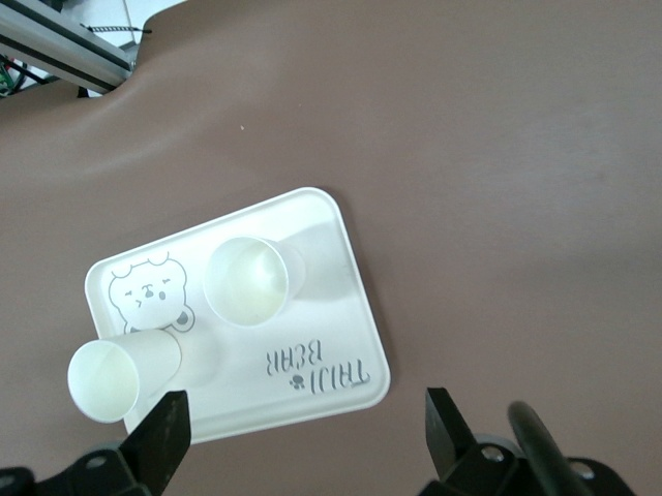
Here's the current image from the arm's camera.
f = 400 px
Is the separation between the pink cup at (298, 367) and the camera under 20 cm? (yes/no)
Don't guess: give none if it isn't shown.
none

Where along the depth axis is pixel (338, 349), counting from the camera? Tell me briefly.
Its depth is about 39.7 cm.

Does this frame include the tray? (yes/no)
Yes

